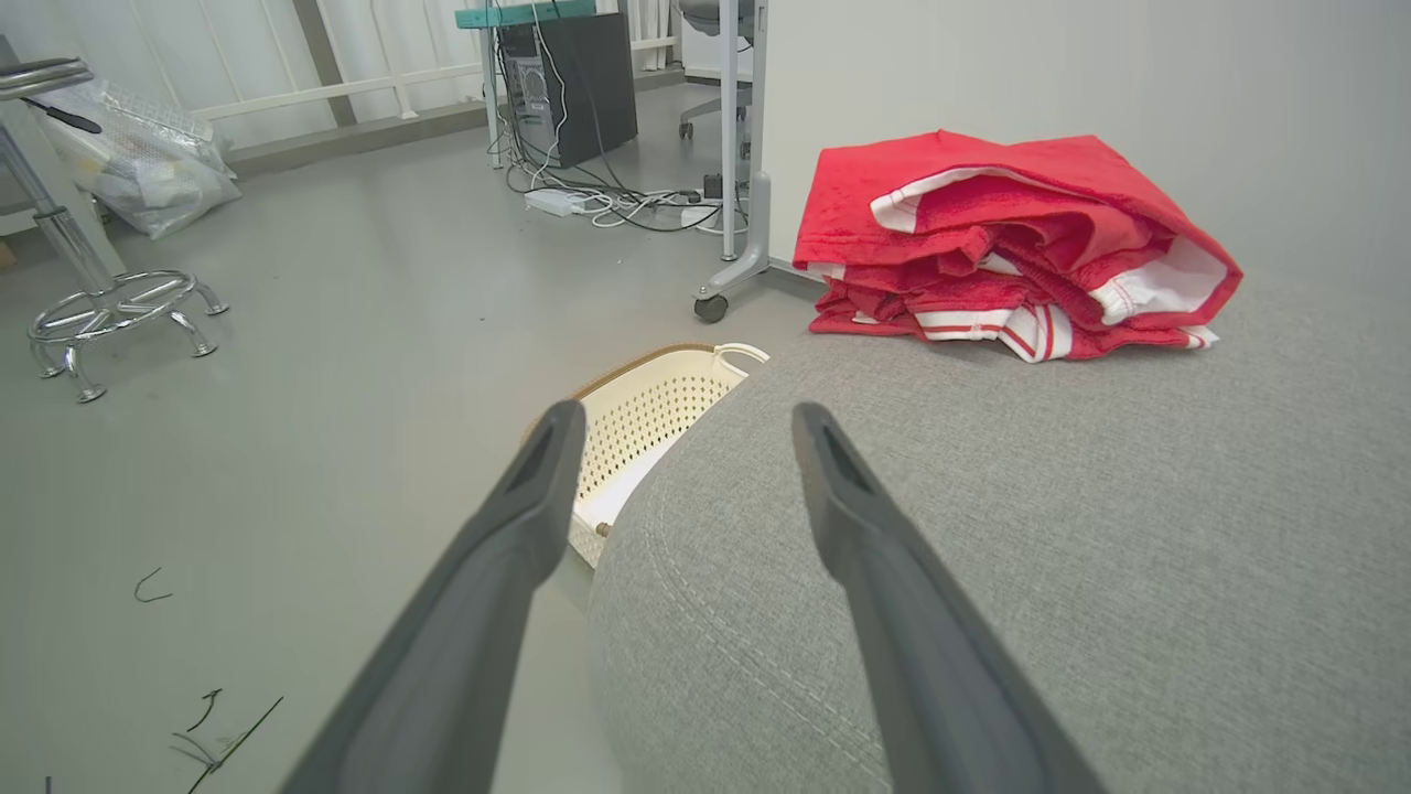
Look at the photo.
In reality, the red cloth is 12.1 centimetres wide.
